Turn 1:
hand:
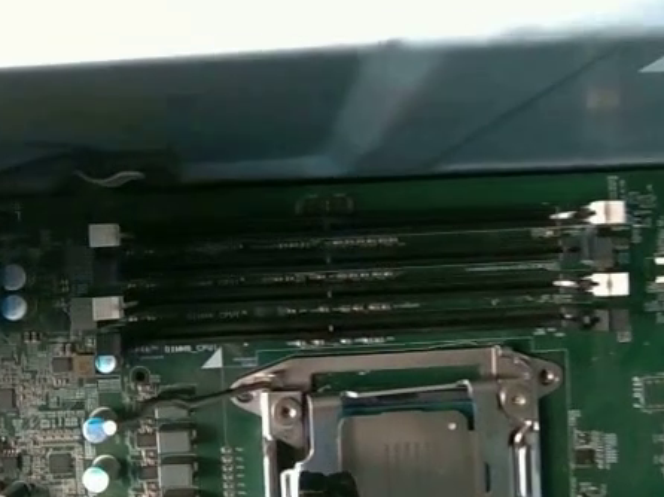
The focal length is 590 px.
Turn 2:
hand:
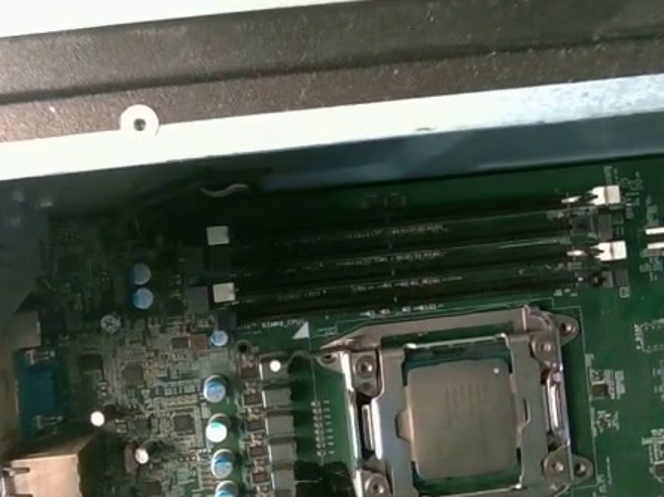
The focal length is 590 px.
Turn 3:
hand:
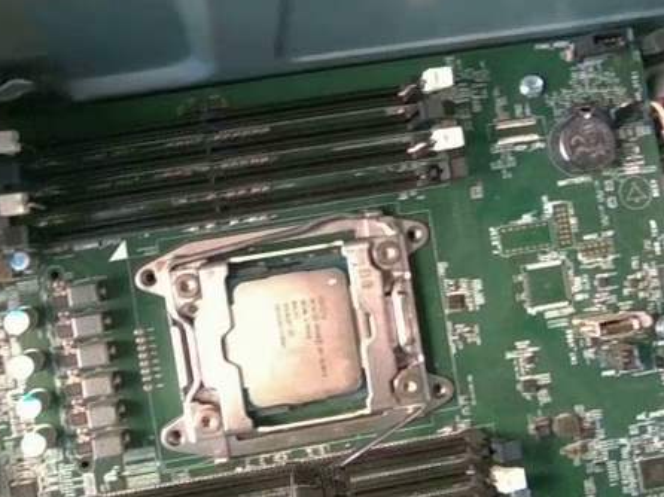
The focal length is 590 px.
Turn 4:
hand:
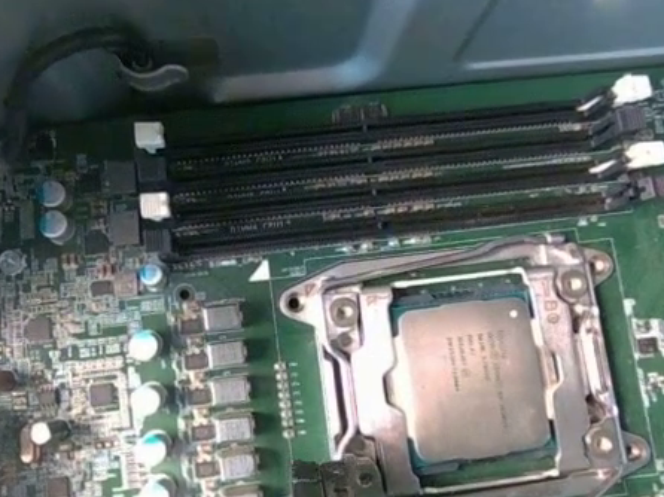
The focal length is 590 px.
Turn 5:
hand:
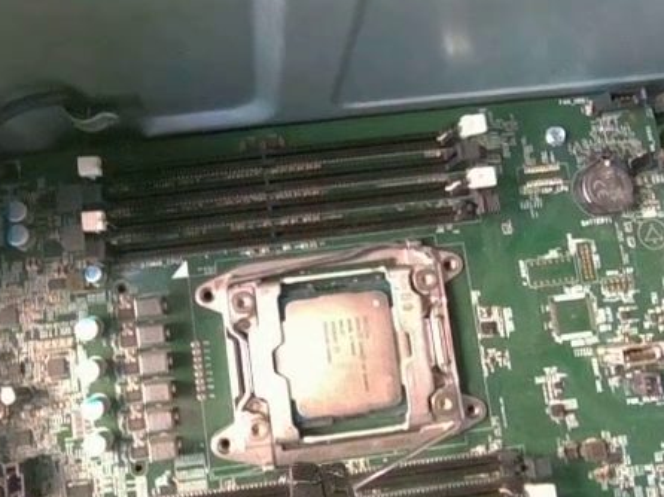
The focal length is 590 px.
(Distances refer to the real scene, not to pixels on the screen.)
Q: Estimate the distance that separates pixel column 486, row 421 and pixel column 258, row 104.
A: 6 inches.
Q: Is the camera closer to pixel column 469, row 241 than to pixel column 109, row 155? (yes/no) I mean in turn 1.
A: No.
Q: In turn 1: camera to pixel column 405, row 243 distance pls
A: 7 inches.
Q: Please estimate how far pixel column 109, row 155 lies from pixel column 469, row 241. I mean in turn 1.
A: 4 inches.
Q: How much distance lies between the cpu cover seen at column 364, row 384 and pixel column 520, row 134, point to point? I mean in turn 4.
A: 4 inches.
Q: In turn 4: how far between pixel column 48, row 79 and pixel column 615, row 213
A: 7 inches.
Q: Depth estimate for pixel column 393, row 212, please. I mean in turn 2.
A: 9 inches.
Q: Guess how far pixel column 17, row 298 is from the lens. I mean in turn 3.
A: 8 inches.
